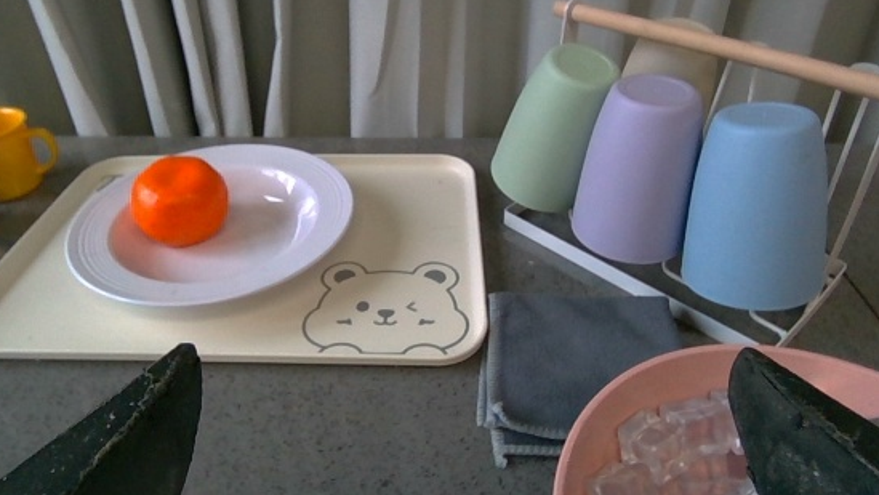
Teleop here, how wide is the orange near [180, 194] so I can set the jaws? Approx. 0.073 m
What depth does the camera see the orange near [180, 194] at? Approx. 0.486 m
Give me the depth of the cup rack. Approx. 0.428 m
